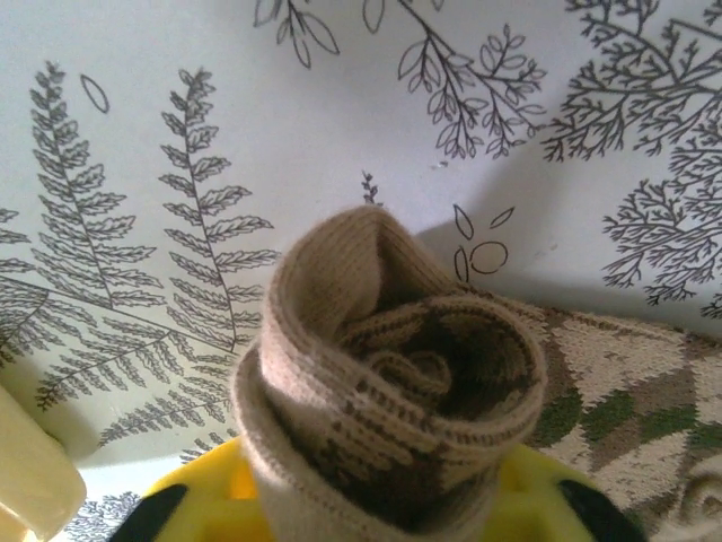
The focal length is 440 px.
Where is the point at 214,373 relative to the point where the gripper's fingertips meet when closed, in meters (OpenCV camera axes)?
(-0.036, -0.011, 0.005)

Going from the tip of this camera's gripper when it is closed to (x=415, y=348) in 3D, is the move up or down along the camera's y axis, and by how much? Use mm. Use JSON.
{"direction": "up", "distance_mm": 20}

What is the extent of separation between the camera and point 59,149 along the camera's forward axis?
66 millimetres

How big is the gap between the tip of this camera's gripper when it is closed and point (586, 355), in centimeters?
4.9

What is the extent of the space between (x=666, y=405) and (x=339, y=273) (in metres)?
0.09

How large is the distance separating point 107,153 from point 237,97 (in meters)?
0.02

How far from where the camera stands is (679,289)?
3.48 inches

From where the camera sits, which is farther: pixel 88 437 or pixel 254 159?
pixel 88 437

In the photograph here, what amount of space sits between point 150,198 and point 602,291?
0.09 meters

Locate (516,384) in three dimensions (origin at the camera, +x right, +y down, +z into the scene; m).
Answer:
(0.024, 0.018, 0.070)

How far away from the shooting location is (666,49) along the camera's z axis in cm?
6.1

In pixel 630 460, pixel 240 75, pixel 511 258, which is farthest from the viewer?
pixel 630 460

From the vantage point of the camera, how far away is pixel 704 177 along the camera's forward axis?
0.07m

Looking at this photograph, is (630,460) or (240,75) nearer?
(240,75)

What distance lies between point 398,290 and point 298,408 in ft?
0.10

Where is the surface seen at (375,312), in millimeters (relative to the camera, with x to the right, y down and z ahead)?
(2, 7, 80)

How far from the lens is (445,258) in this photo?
8.1cm

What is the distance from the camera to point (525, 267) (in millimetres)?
84

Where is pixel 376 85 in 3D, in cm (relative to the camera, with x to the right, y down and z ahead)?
(0.2, -2.6, 6.2)

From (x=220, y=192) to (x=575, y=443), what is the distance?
99 millimetres

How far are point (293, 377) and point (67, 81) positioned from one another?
0.05 metres

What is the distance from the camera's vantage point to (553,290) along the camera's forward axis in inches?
3.44

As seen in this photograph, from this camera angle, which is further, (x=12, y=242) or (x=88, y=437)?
(x=88, y=437)

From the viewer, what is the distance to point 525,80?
63 mm

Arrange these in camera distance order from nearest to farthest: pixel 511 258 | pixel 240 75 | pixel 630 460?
pixel 240 75 < pixel 511 258 < pixel 630 460

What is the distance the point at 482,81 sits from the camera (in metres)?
0.06

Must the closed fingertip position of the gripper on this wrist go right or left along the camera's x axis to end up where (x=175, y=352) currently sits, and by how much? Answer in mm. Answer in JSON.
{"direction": "left", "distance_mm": 43}
